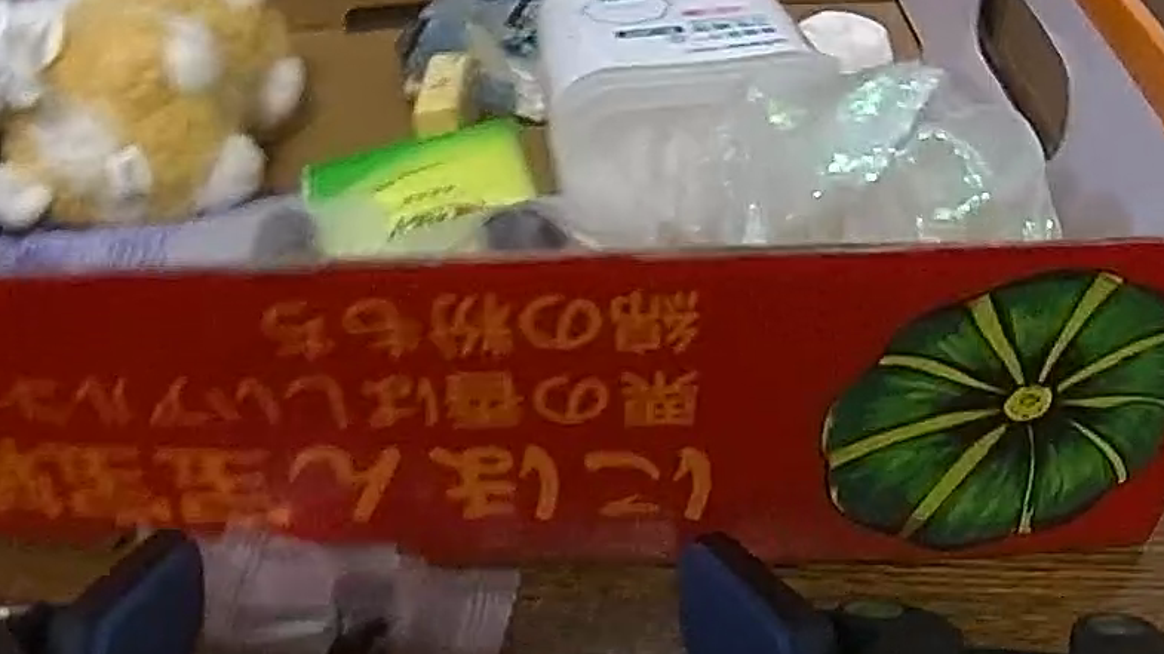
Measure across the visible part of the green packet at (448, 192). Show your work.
Real size ≈ 4.7 cm
Edges: (315, 226), (529, 172)
Apparent size = √((529 − 315)² + (226 − 172)²) = 221 px
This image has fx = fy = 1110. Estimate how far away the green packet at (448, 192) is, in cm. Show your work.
Depth = focal length × real size / apparent size = 1110 × 4.7 / 221 = 23.6 cm
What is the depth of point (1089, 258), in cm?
13.0
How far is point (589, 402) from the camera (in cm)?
15.8
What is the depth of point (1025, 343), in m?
0.14
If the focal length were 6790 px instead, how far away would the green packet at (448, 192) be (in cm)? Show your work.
Depth = focal length × real size / apparent size = 6790 × 4.7 / 221 = 144.4 cm
